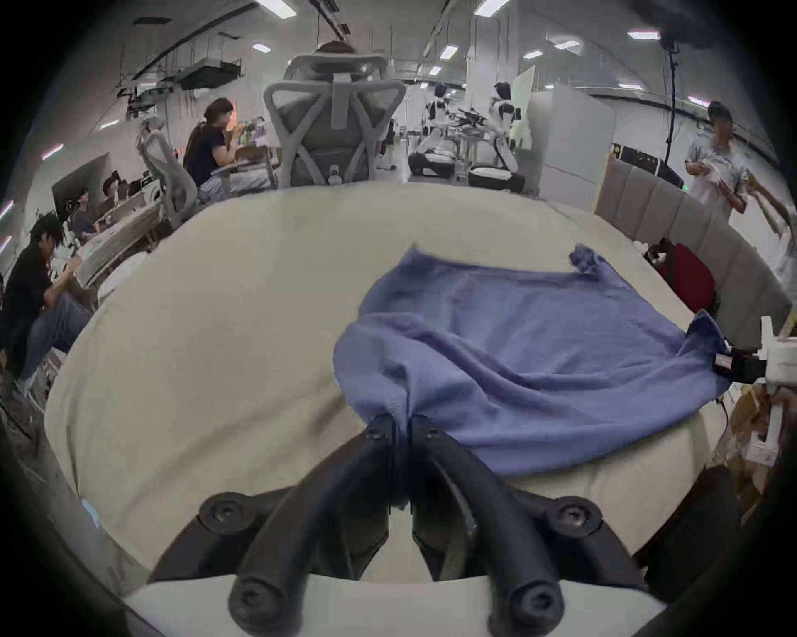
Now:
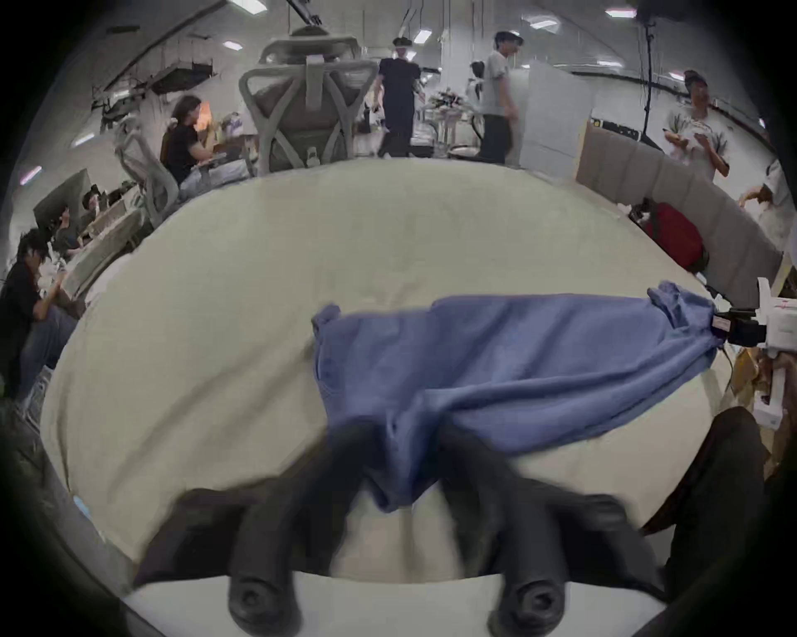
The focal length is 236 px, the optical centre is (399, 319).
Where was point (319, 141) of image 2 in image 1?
[342, 159]
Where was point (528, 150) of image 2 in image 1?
[548, 174]
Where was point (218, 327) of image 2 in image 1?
[237, 366]
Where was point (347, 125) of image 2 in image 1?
[371, 145]
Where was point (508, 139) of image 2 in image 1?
[529, 164]
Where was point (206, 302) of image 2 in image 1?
[224, 335]
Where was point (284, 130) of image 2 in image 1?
[307, 146]
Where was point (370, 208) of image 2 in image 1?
[390, 244]
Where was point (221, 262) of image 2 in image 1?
[239, 290]
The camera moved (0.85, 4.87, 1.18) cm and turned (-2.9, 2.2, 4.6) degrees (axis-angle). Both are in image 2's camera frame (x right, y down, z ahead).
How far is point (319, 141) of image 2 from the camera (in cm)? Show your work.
In image 1: (342, 159)
Lens distortion: too large to triangulate
Depth ≈ 76.4 cm
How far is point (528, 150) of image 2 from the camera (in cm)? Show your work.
In image 1: (548, 174)
Lens distortion: too large to triangulate
Depth ≈ 225.4 cm
